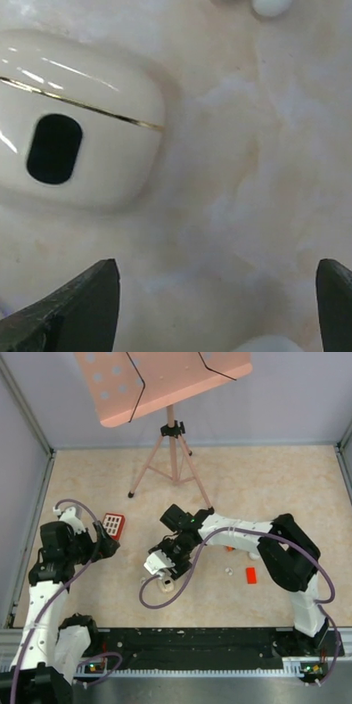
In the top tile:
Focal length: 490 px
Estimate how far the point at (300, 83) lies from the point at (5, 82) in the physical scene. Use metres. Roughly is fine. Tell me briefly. Best guess: 0.09 metres.
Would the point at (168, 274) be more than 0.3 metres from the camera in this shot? No.
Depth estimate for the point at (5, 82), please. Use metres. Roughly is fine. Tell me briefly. The camera is 0.13 metres from the point at (5, 82).
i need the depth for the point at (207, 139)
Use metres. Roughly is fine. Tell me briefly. Looks like 0.16 metres.
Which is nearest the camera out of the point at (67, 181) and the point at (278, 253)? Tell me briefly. The point at (67, 181) is closest.
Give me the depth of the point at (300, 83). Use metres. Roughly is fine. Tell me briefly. Depth: 0.16 metres.
